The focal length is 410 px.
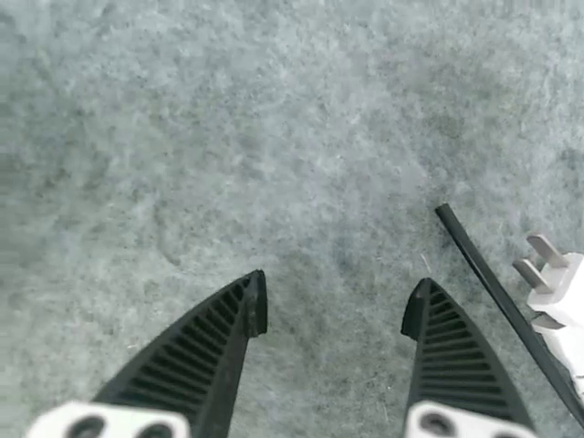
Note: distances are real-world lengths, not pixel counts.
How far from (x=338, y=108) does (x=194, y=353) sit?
0.092 meters

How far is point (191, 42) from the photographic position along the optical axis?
0.436ft

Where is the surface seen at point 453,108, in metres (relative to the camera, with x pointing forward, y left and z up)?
(0.149, -0.055, 0.040)

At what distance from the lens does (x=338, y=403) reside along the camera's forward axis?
13.8 cm

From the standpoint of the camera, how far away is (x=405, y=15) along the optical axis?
0.146 metres

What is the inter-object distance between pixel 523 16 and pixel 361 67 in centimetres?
6.7

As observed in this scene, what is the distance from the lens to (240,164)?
0.135m

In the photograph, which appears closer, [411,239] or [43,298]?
[43,298]

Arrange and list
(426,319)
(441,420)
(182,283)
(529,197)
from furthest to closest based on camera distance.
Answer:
1. (529,197)
2. (182,283)
3. (426,319)
4. (441,420)

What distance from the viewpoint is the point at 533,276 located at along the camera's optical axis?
0.138 m

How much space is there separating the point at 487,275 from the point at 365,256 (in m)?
0.044

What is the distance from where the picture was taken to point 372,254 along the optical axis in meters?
0.142

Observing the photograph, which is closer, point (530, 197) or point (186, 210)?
point (186, 210)

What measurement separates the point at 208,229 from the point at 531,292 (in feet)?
0.363

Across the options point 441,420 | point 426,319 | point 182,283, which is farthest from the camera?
point 182,283

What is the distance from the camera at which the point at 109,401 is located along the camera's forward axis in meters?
0.076

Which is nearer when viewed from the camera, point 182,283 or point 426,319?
point 426,319

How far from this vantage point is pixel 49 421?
69 millimetres

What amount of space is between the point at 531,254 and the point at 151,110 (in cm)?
14.2

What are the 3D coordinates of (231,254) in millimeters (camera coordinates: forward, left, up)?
(134, 23, -11)

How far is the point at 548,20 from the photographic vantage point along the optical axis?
156 mm

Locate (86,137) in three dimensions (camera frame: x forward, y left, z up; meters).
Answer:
(0.127, 0.066, 0.025)

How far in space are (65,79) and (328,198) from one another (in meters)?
0.090
